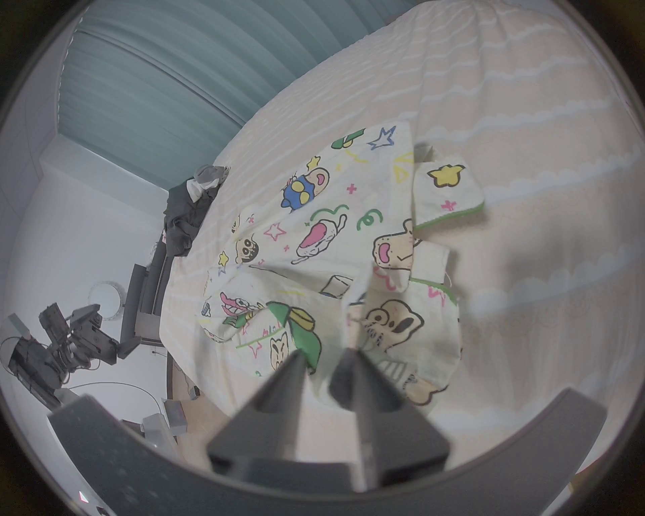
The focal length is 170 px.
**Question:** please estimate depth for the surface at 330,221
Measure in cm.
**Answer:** 14.4

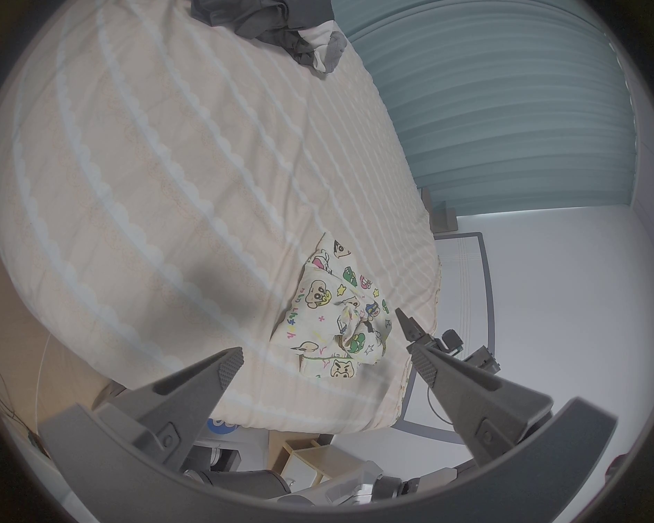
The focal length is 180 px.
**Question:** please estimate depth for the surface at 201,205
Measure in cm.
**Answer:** 17.8

